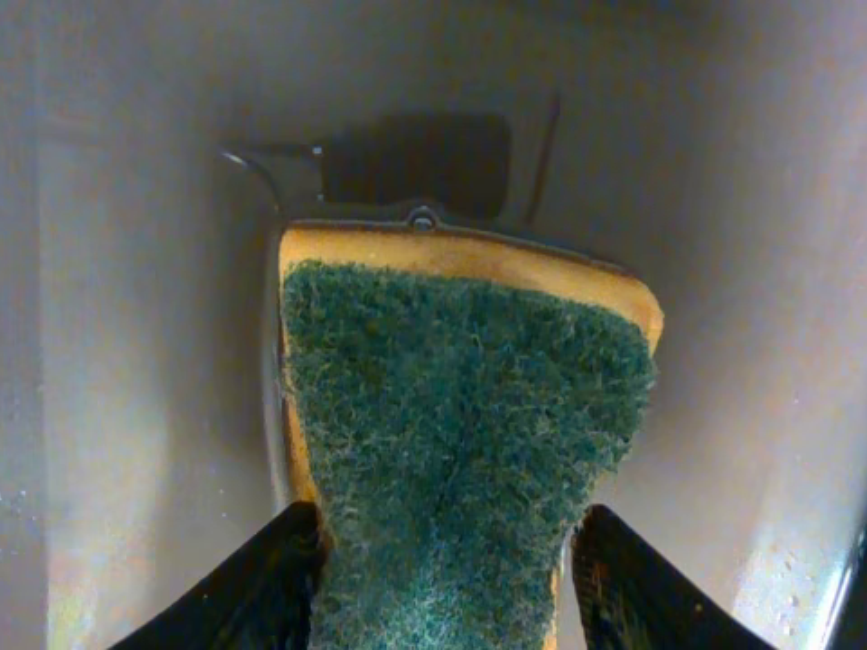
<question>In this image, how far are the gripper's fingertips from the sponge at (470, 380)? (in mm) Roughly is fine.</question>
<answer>34 mm</answer>
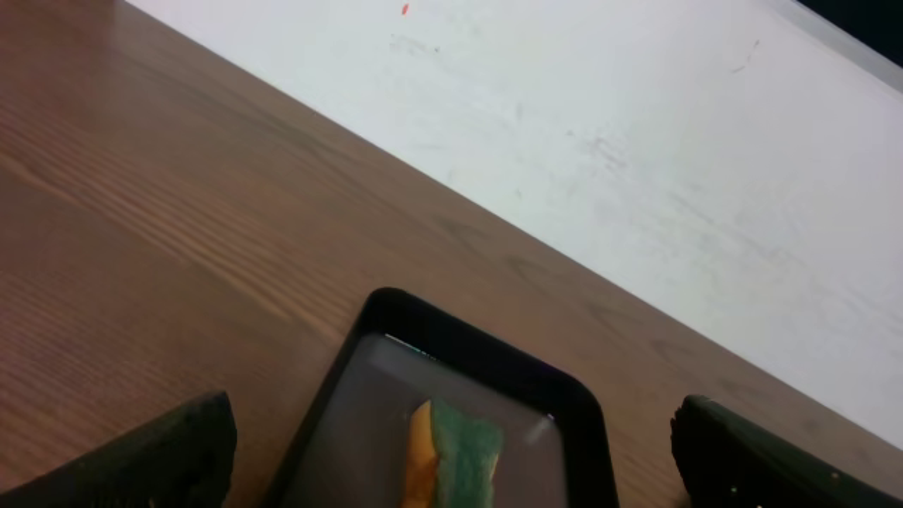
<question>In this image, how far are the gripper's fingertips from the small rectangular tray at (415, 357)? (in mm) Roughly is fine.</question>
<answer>250 mm</answer>
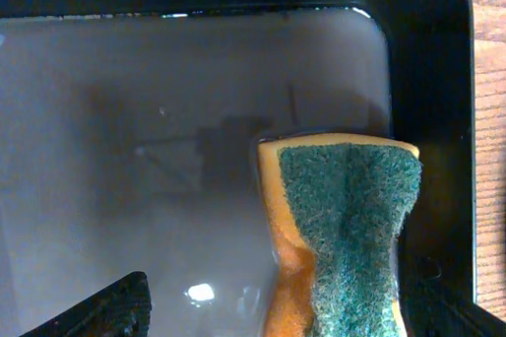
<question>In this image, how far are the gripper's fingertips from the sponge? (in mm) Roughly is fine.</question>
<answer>41 mm</answer>
